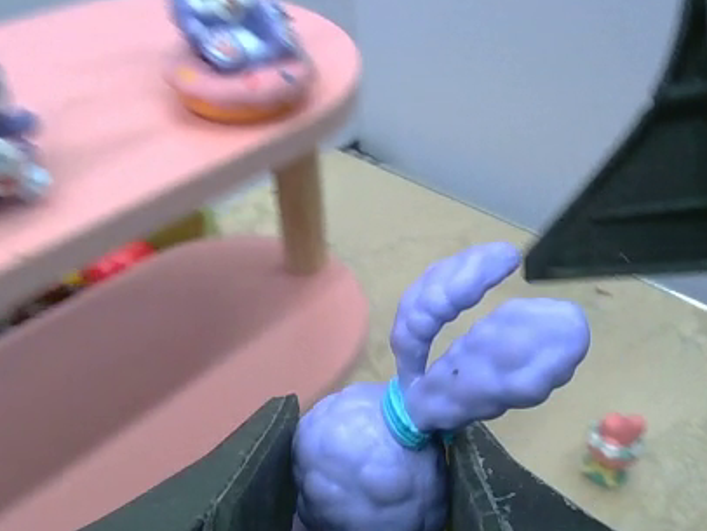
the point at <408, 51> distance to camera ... 91 cm
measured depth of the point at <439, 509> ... 12 cm
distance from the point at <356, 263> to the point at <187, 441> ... 45 cm
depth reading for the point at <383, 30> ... 92 cm
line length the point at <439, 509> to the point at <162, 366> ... 31 cm
